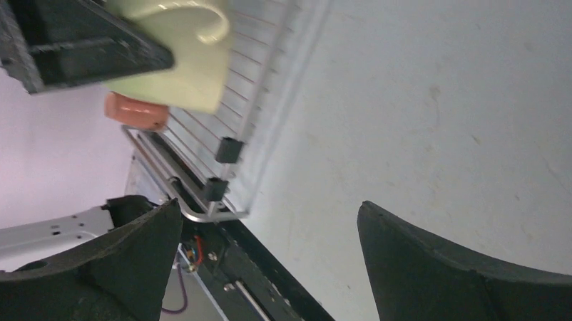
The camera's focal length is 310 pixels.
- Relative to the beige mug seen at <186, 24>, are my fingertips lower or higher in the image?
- Lower.
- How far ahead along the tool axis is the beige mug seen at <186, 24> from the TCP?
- Roughly 122mm.
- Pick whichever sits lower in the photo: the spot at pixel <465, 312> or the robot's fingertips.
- The spot at pixel <465, 312>.
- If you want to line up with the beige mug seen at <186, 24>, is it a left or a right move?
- Left.
